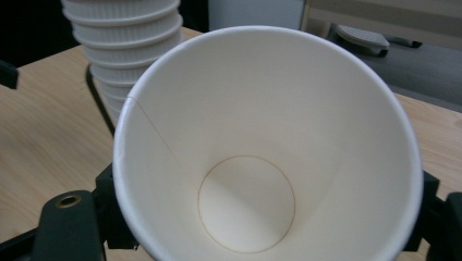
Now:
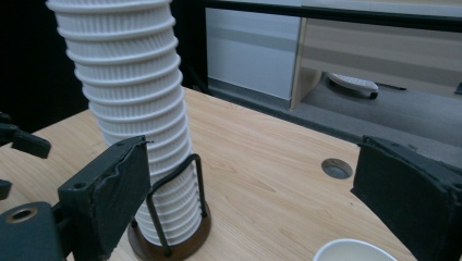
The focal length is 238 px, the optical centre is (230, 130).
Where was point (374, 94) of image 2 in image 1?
[384, 51]
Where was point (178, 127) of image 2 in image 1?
[168, 21]
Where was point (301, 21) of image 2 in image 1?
out of view
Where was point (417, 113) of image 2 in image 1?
[428, 72]
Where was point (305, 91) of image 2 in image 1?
hidden
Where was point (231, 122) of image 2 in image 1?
hidden
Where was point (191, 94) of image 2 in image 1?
[189, 33]
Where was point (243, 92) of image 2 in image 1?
hidden
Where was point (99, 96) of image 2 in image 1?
moved
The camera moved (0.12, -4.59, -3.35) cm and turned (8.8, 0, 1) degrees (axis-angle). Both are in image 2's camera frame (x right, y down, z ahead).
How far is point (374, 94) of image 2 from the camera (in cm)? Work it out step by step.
Same point in image 1: (384, 51)
Lens distortion: small
Corrected for the turn = (384, 51) rotated by (-8.8, 0, -1) degrees = (377, 87)
Parallax in y = 87 - 94 = -7 px, too small to triangulate
Depth ≈ 181.9 cm
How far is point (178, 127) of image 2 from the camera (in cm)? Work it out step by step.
Same point in image 1: (168, 21)
Lens distortion: small
Corrected for the turn = (168, 21) rotated by (-8.8, 0, -1) degrees = (170, 64)
Parallax in y = 64 - 127 = -63 px
Pixels from centre = 64 - 130 = -66 px
Depth = (focal length * move down - pixels from centre * move ahead) / parallax = (238 * (-4.59) - (-66) * (-3.35)) / (-63) = (-1092.42 - 221.1) / (-63) = -1313.52 / (-63) = 20.8 cm
